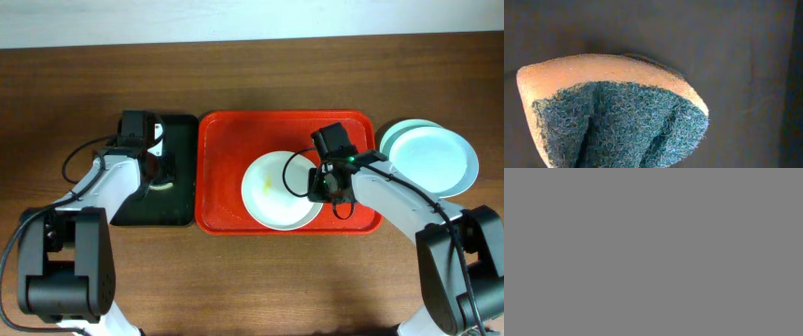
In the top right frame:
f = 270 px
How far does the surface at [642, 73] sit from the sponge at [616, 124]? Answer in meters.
0.017m
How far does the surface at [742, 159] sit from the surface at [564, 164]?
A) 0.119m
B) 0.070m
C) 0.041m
B
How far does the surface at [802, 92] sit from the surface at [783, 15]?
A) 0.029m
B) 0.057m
A
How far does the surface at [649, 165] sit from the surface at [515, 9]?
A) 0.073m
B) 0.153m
A
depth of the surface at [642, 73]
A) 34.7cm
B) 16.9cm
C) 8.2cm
C
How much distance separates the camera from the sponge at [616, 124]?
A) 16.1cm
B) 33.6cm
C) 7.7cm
C
